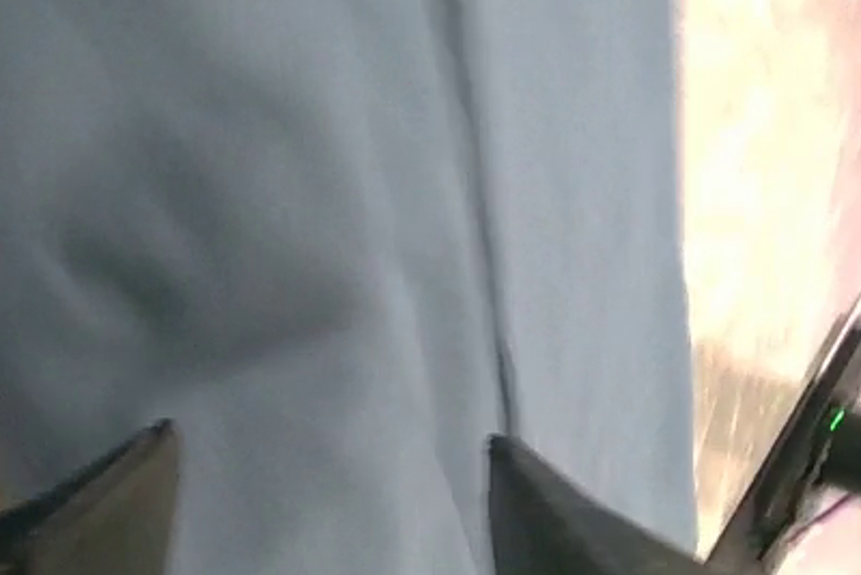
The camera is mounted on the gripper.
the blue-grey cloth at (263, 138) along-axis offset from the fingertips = 5.8 centimetres
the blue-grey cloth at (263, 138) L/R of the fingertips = left
